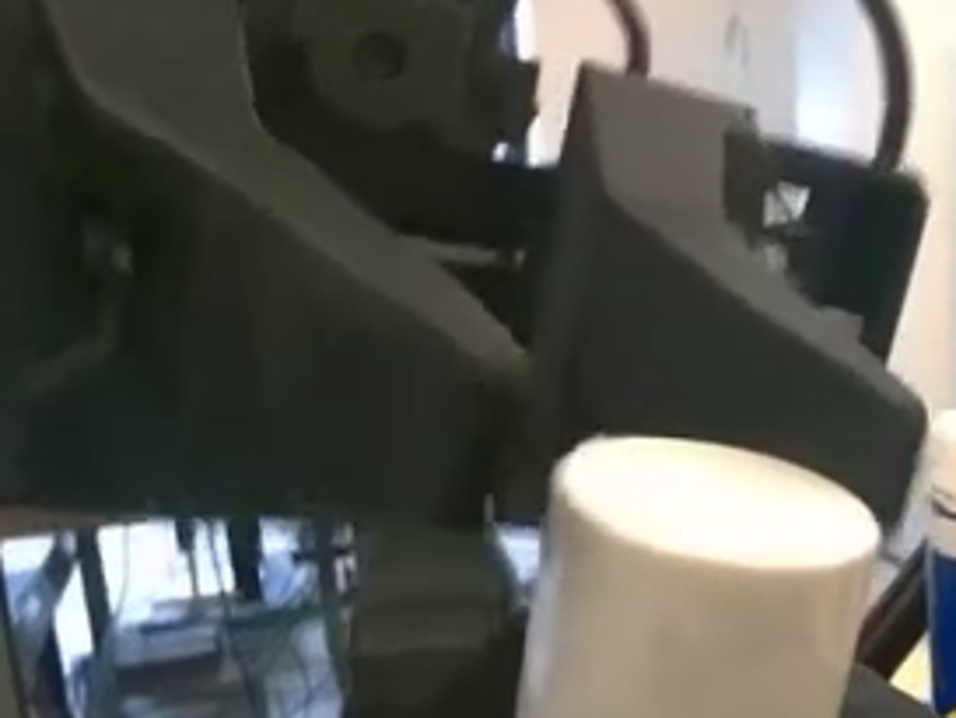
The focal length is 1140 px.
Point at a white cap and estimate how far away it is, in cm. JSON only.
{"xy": [705, 579], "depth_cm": 7.4}
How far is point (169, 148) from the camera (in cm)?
10.2
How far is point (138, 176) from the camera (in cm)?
10.5
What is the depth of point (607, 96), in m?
0.145
